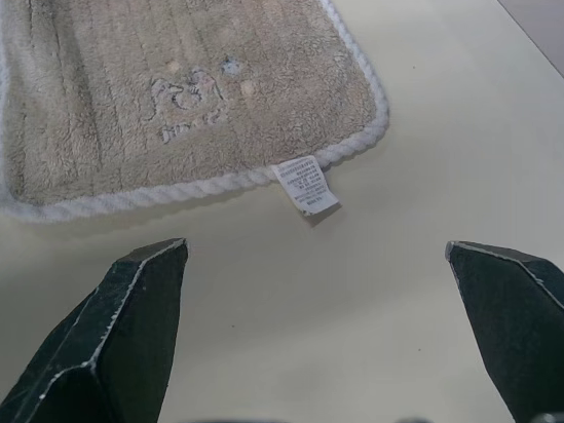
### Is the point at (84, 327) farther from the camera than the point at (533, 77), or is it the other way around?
the point at (533, 77)

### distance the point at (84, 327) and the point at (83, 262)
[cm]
~13.8 centimetres

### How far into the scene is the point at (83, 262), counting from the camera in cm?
~18.6 centimetres

